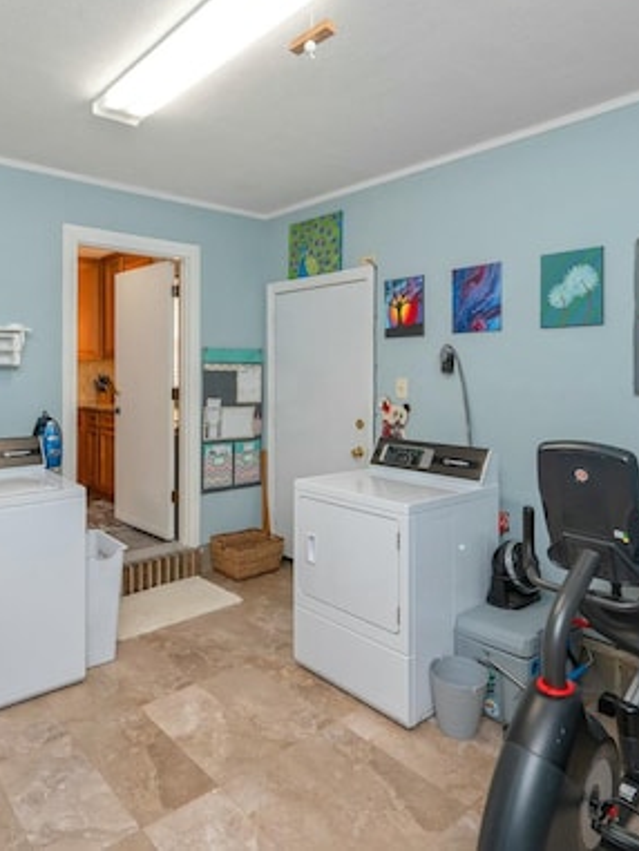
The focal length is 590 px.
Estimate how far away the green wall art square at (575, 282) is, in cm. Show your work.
Opposite edges: (572, 249), (572, 327)
True span ≈ 35.2 cm
Span in the image = 327 − 249 = 78 px
Depth = focal length × true span / span in the image = 590 × 35.2 / 78 = 266.3 cm
